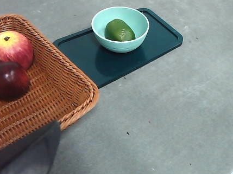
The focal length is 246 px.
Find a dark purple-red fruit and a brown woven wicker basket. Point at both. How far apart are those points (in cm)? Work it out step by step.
Dark purple-red fruit: at (6, 80), depth ~ 39.4 cm
Brown woven wicker basket: at (56, 93), depth ~ 44.7 cm
Gap across the image ~ 6.5 cm
Depth gap = 44.7 - 39.4 = 5.3 cm
Straight-line distance = sqrt(gap across the image**2 + depth gap**2) = sqrt(6.5**2 + 5.3**2) = 8.4 cm
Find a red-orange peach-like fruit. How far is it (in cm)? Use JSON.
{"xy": [10, 49], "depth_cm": 42.6}
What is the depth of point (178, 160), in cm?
39.5
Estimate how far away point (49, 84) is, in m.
0.46
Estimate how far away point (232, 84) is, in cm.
51.3
